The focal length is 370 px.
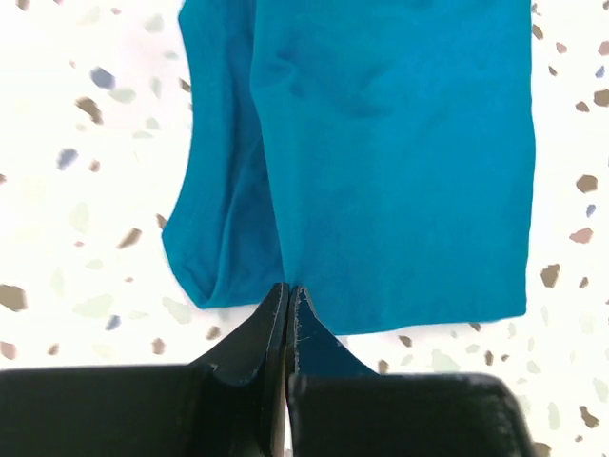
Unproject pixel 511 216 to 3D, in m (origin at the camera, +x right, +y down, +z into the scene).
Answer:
(0.143, -0.011, 0.262)

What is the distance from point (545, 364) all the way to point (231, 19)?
32.9 centimetres

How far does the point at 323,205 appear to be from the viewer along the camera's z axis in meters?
0.231

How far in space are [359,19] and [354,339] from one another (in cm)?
21.4

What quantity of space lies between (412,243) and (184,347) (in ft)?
0.538

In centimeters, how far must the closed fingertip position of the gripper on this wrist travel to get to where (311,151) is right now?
11.0

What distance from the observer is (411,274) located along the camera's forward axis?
247 millimetres

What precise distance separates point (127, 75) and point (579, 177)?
0.337 meters

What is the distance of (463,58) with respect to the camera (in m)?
0.254

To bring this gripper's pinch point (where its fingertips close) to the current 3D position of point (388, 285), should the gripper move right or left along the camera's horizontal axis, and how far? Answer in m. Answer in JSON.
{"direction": "right", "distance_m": 0.059}

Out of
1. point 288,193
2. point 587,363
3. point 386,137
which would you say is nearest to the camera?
point 288,193

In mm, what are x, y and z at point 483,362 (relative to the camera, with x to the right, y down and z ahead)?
(125, 94, 266)

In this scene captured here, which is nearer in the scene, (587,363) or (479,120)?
(479,120)

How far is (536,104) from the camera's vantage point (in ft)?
0.924

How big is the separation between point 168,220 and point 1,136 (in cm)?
11.4

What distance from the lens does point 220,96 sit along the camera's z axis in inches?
9.32

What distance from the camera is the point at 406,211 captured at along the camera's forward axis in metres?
0.245

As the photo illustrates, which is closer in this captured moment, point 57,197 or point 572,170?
point 57,197

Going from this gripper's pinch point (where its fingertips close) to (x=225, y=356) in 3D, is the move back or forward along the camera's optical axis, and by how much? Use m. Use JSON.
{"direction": "back", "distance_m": 0.069}

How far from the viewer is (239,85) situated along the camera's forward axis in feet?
0.781

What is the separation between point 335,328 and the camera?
239mm

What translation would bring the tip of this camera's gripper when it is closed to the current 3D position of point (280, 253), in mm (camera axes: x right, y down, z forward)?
(-11, -10, 87)

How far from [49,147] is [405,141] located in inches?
9.02

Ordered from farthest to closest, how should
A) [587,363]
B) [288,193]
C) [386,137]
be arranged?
[587,363], [386,137], [288,193]

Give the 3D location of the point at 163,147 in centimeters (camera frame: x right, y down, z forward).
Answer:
(-9.7, -5.5, 24.3)

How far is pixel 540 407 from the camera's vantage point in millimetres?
270

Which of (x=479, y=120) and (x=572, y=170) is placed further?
(x=572, y=170)
